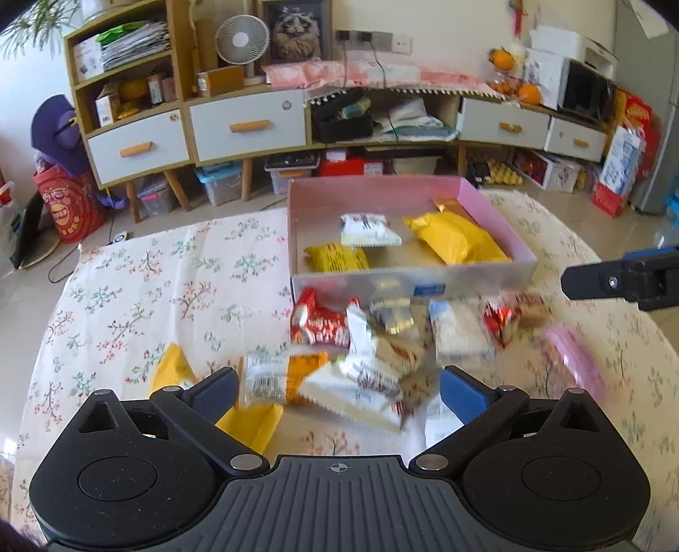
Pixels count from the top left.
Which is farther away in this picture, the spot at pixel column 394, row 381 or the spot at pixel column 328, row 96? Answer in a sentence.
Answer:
As for the spot at pixel column 394, row 381 and the spot at pixel column 328, row 96, the farther away is the spot at pixel column 328, row 96.
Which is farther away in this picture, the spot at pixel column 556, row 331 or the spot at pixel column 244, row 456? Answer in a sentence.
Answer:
As for the spot at pixel column 556, row 331 and the spot at pixel column 244, row 456, the farther away is the spot at pixel column 556, row 331.
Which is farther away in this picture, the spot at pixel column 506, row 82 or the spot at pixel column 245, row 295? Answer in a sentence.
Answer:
As for the spot at pixel column 506, row 82 and the spot at pixel column 245, row 295, the farther away is the spot at pixel column 506, row 82.
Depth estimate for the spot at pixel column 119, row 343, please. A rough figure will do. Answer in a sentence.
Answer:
Along the camera's viewing axis, the spot at pixel column 119, row 343 is 27 centimetres out.
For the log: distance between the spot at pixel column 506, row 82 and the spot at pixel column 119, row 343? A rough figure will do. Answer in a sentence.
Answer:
In the real scene, the spot at pixel column 506, row 82 and the spot at pixel column 119, row 343 are separated by 157 centimetres, point to point.
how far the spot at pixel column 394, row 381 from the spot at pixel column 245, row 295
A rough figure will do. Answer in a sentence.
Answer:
From the spot at pixel column 394, row 381 to the spot at pixel column 245, row 295 it is 18 centimetres.
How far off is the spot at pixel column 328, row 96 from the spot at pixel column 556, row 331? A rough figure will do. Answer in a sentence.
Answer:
The distance separating the spot at pixel column 556, row 331 and the spot at pixel column 328, row 96 is roughly 92 centimetres.
